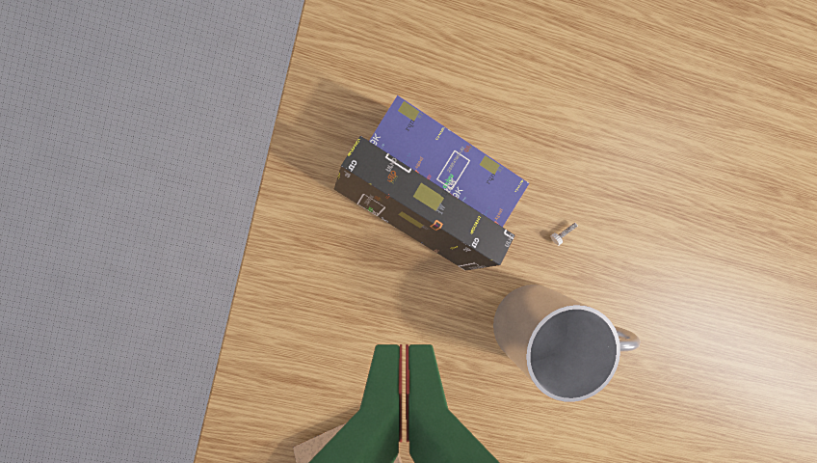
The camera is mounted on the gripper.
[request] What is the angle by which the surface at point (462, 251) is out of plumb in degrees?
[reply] About 15°.
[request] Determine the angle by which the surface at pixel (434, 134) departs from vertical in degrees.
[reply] About 90°.
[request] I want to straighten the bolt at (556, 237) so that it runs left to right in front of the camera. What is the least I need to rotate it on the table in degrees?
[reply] About 36°.
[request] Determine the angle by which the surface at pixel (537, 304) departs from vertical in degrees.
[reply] About 0°.
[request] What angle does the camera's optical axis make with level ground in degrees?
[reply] About 82°.
